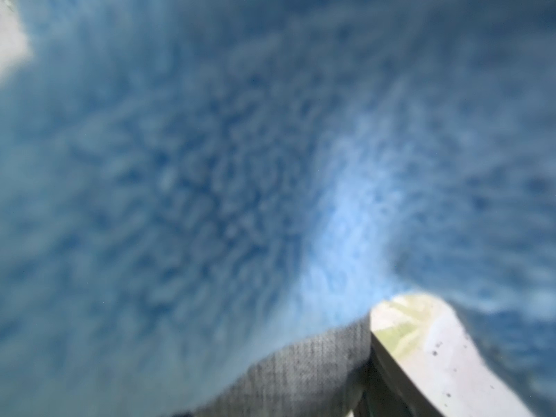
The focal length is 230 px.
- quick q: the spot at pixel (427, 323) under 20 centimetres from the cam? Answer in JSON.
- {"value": true}
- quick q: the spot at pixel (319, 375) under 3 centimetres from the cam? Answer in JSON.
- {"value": false}
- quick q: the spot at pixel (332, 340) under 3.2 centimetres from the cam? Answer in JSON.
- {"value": false}
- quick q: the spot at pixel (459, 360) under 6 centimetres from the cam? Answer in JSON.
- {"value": false}
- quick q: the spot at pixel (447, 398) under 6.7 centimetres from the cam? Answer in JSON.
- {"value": false}
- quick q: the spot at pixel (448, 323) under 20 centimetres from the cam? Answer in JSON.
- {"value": true}
